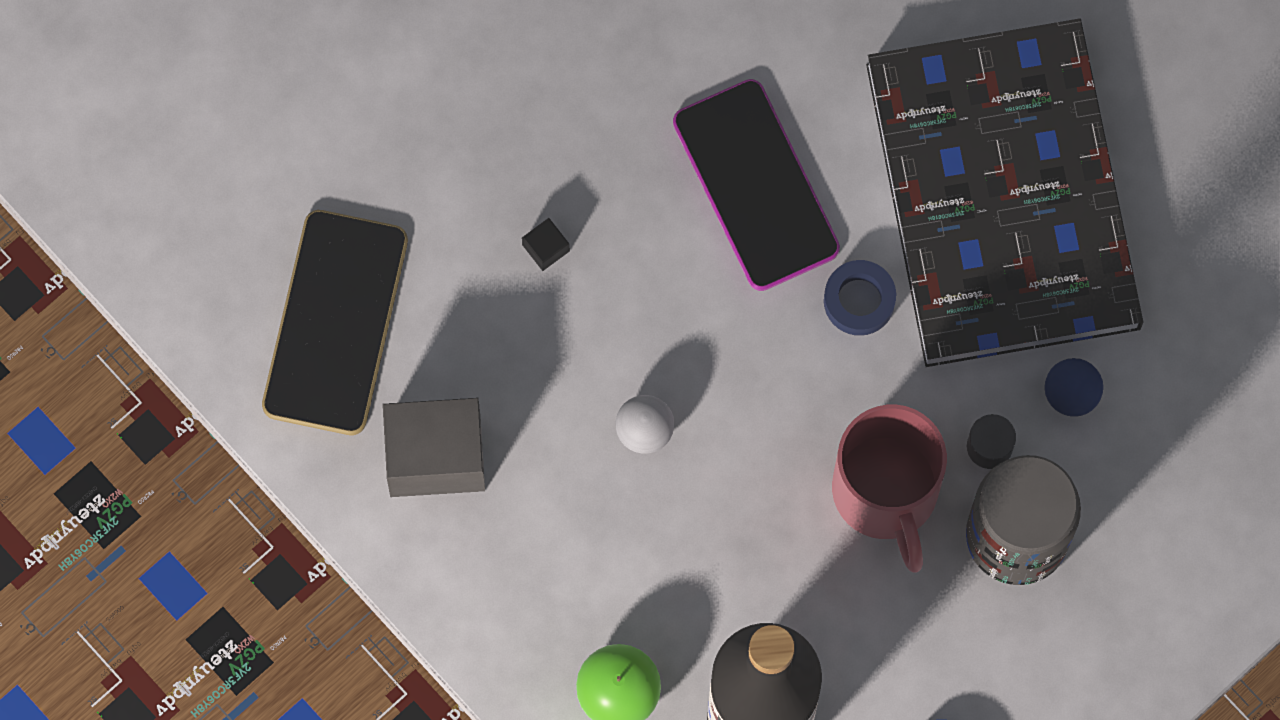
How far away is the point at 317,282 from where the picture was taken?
3956 millimetres

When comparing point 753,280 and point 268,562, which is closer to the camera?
point 753,280

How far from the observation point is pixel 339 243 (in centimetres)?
396.3

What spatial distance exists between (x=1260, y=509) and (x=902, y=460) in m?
0.26

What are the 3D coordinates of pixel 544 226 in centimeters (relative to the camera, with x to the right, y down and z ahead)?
(-7.0, -9.8, 395.0)

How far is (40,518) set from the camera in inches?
181.76

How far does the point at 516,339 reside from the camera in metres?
3.96

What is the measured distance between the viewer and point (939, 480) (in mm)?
3830

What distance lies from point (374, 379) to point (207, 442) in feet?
2.35

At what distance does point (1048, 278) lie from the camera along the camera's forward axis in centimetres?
394.2

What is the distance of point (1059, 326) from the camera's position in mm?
3934

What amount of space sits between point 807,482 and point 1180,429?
0.906 ft

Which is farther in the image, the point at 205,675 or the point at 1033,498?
the point at 205,675

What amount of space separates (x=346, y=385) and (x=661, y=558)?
0.863ft

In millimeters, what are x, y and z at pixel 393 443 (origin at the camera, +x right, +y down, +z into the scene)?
(-177, 60, 3869)

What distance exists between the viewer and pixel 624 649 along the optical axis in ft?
12.65

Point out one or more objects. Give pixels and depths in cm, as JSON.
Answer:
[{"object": "book", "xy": [1003, 192], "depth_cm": 395.7}]
